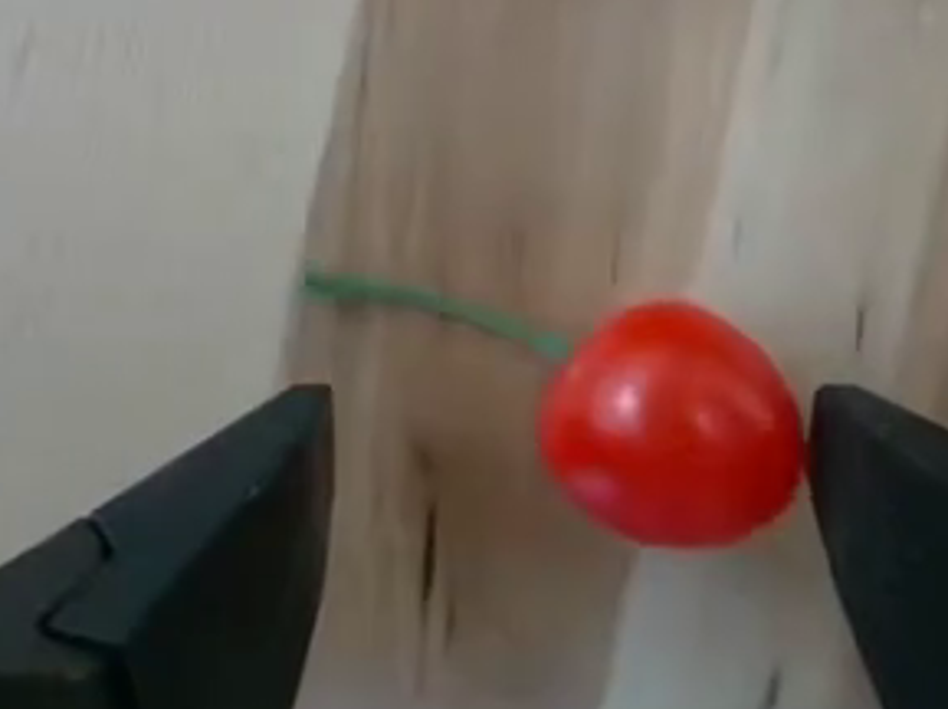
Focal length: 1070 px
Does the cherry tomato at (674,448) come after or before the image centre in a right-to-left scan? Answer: before
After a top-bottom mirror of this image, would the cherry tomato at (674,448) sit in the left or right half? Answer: right
